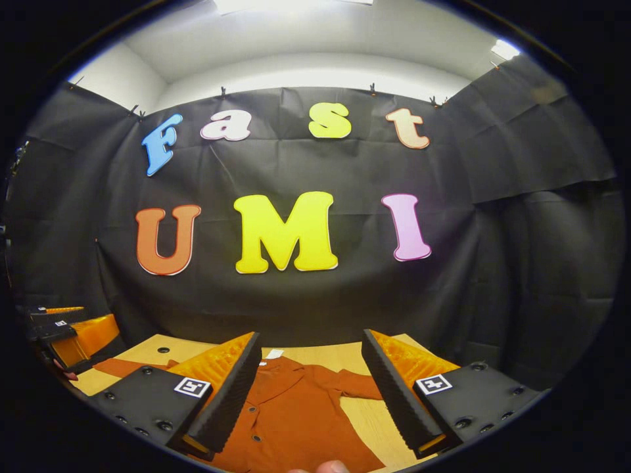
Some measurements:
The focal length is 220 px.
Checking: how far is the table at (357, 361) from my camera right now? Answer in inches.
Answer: 23.7
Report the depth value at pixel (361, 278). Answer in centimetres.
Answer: 77.3
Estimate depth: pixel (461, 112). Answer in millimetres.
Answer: 846
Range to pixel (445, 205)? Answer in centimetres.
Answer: 87.5
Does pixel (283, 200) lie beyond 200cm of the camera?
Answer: no
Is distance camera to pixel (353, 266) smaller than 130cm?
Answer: yes
